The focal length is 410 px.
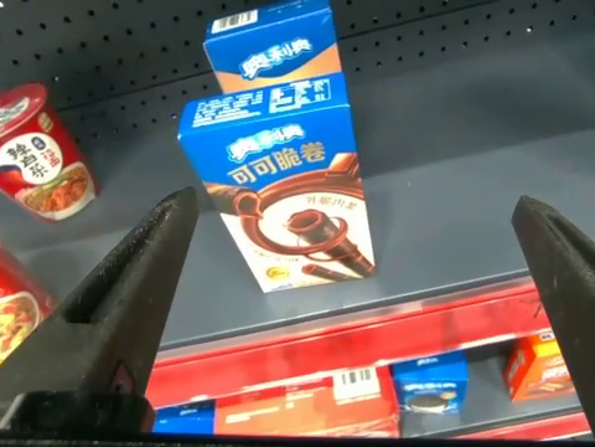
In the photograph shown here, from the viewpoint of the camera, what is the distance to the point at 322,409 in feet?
1.680

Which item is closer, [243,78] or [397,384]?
[243,78]

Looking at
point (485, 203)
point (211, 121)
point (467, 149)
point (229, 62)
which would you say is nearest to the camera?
point (211, 121)

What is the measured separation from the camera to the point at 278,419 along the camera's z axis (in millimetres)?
517

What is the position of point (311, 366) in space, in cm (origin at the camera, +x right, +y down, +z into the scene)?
(1.1, 10.4, 29.6)

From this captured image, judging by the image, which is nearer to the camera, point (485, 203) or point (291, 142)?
point (291, 142)

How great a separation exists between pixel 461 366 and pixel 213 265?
0.367 metres

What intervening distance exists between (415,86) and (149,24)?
0.926 feet

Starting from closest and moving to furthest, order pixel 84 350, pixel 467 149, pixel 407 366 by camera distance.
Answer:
pixel 84 350
pixel 467 149
pixel 407 366

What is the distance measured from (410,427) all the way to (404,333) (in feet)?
1.343

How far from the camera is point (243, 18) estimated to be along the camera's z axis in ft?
0.932

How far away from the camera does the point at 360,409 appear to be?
0.503m

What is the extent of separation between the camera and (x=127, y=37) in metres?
0.425

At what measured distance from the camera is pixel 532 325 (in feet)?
0.942

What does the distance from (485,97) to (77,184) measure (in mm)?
419

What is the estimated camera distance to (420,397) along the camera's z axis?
0.569m

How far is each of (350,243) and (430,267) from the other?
7.1 cm

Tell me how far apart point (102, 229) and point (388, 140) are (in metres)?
0.289

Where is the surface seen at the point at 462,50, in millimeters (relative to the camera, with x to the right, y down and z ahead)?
(189, -197, 461)

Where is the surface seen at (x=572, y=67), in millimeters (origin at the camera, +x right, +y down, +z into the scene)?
(290, -165, 419)

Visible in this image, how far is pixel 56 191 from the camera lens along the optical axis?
403mm

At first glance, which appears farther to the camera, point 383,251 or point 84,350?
point 383,251

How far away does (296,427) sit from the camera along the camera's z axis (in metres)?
0.506
